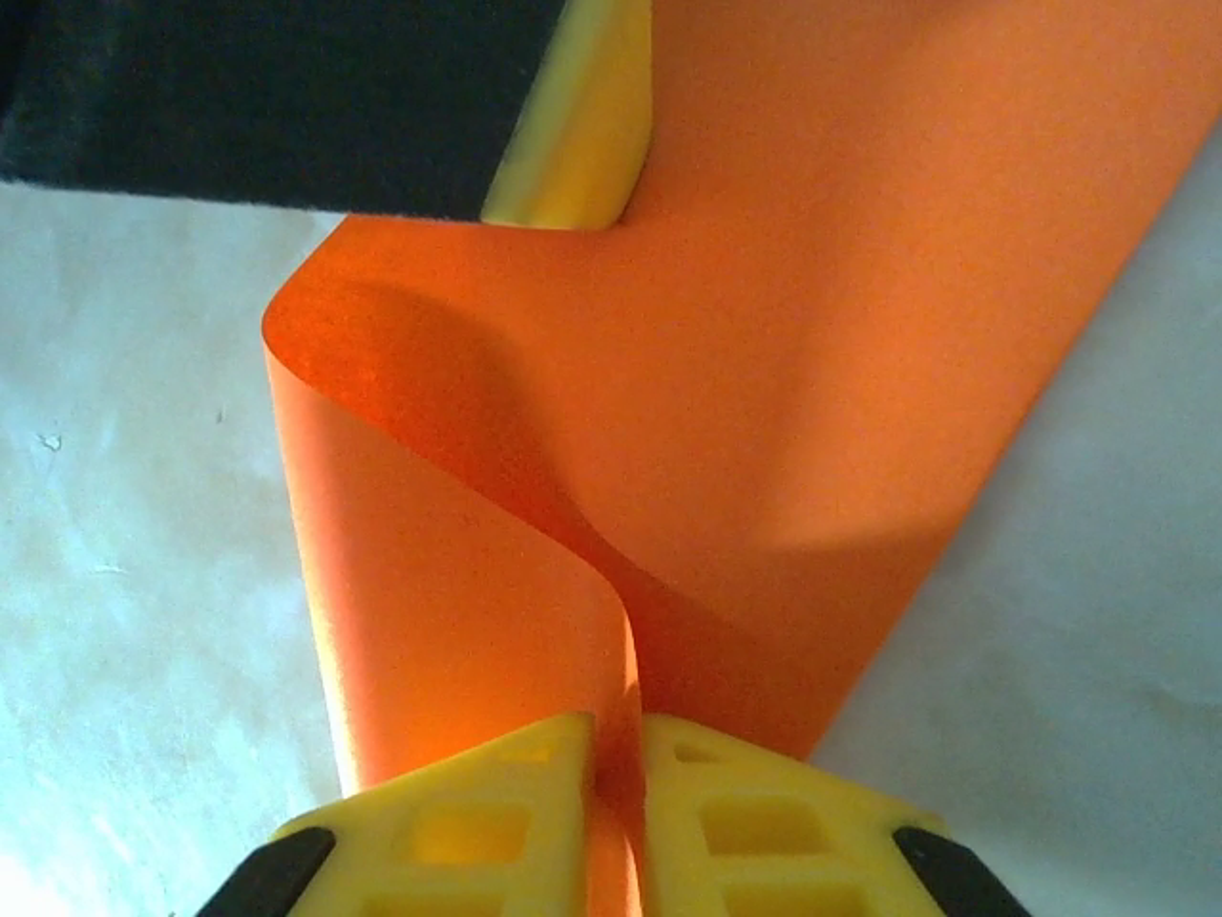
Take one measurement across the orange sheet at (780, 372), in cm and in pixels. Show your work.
Physical size ≈ 11.3 cm
Opposite edges: (277, 411), (1063, 351)
Apparent size = √((1063 - 277)² + (411 - 351)²) = 788 px
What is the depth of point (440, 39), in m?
0.063
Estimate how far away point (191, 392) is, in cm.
13.7
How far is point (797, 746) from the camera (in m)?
0.091
